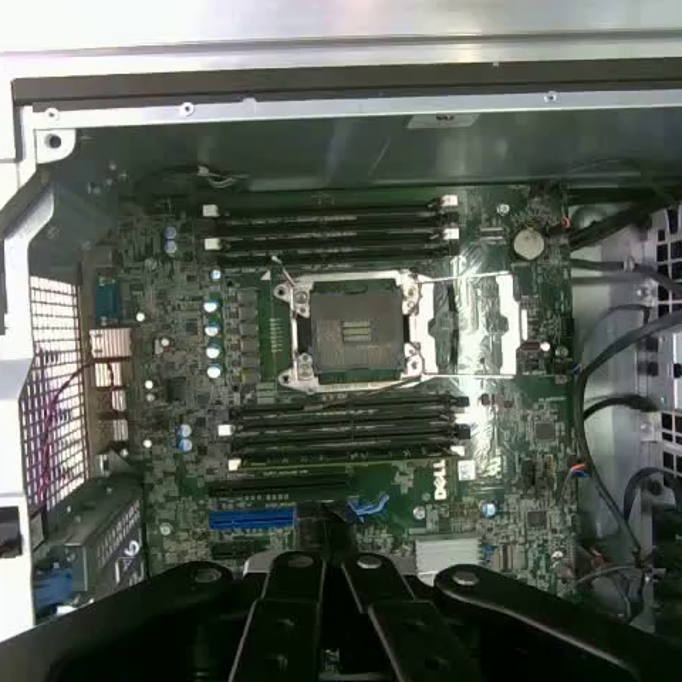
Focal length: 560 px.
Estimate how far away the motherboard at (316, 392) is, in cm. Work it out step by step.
Actual span ≈ 28.8 cm
Edges: (124, 396), (569, 387)
Apparent span = √((569 − 124)² + (396 − 387)²) = 445 px
Distance from the camera = focal length × actual span / apparent span = 560 × 28.8 / 445 = 36.2 cm
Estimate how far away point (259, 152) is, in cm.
26.5
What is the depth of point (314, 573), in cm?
10.3
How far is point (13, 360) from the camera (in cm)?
21.9
